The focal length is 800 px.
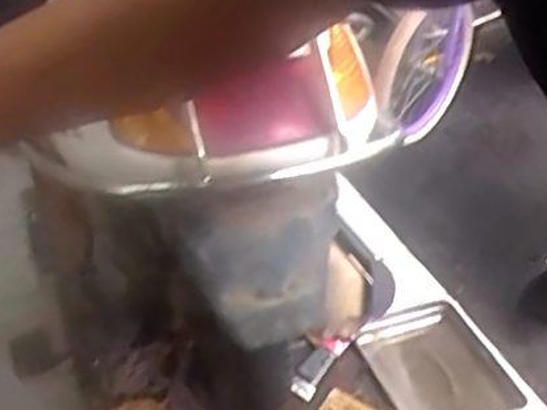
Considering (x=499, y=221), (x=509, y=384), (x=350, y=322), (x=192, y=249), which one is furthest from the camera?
(x=499, y=221)

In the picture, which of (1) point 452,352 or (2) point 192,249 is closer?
(2) point 192,249

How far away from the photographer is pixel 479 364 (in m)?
1.651

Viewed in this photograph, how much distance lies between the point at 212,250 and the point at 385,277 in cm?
35.5

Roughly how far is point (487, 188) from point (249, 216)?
133.2cm

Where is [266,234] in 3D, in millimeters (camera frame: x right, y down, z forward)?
(-9, 38, 1023)

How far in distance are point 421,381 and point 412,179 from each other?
31.22 inches

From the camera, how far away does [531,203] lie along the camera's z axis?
82.48 inches

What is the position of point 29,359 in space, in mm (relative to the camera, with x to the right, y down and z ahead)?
(-464, 294, 1552)

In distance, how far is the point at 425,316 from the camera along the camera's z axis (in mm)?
1751

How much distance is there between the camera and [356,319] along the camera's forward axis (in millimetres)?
1245

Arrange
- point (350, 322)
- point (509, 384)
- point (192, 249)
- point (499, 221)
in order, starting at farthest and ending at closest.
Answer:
point (499, 221) > point (509, 384) > point (350, 322) > point (192, 249)

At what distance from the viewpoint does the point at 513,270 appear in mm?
1909

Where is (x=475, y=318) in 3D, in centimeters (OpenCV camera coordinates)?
(45.5, 25.6, 179.3)

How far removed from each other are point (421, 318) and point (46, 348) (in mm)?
782

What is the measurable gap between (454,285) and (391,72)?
579 mm

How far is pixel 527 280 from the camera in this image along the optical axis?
1.875 meters

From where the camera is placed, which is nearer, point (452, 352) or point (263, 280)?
point (263, 280)

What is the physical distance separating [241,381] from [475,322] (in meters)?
0.649

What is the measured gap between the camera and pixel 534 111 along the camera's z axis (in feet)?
7.827

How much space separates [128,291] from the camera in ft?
4.179

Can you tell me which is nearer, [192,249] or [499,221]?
[192,249]

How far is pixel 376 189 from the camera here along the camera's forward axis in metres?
2.221
